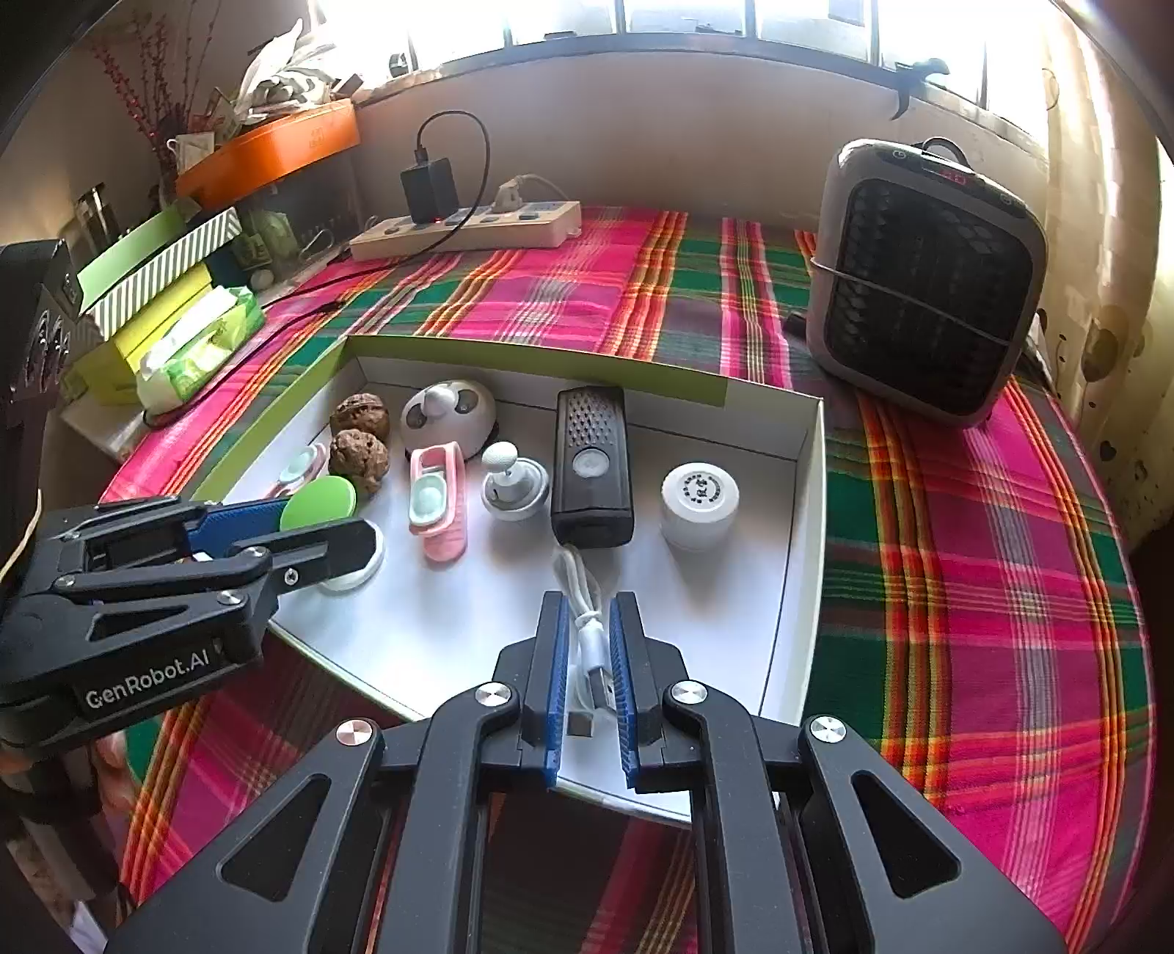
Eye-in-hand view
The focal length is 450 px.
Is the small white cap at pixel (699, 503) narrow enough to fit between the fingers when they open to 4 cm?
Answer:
Yes.
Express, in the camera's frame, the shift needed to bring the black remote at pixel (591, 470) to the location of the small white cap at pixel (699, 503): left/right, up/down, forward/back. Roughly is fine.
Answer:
Right: 4 cm; down: 1 cm; back: 1 cm.
